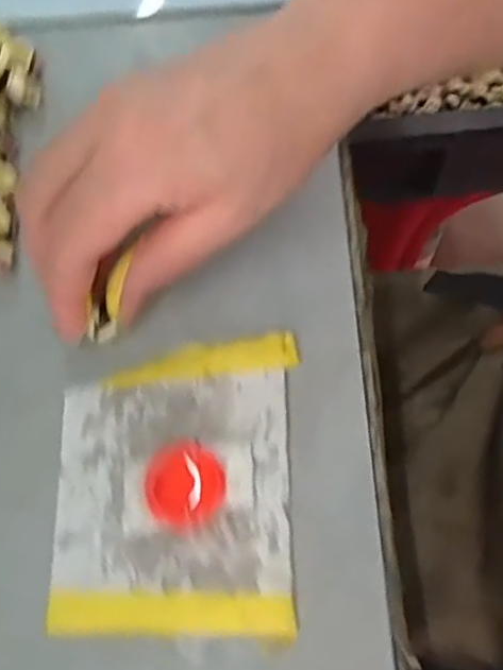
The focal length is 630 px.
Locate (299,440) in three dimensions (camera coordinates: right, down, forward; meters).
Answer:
(0.019, 0.043, 0.246)

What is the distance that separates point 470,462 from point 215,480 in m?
0.174

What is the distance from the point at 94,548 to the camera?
0.779ft

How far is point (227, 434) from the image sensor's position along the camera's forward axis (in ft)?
0.805

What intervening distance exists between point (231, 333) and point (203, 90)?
9.3cm

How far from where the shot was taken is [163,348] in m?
0.259

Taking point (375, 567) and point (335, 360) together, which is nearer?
point (375, 567)

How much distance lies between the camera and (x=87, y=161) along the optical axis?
213 millimetres

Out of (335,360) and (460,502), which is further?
(460,502)

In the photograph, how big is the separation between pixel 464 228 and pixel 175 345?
0.917m

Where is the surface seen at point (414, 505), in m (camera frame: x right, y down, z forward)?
(0.091, 0.097, 0.339)

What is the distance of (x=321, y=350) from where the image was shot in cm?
25.7

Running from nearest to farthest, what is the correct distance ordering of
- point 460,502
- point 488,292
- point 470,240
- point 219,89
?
point 219,89, point 460,502, point 488,292, point 470,240

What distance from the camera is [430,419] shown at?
37.8cm

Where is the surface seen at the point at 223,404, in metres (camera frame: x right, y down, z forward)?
(-0.011, 0.029, 0.250)

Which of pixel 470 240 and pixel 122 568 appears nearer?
pixel 122 568

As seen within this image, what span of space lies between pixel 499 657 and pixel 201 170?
11.29 inches

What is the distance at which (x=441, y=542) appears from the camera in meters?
0.330

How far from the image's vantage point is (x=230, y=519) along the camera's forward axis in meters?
0.234

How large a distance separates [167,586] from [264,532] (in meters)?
0.041

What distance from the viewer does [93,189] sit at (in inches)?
8.46

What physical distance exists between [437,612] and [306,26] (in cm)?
28.8

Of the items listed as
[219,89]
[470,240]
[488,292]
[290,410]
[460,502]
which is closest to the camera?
[219,89]
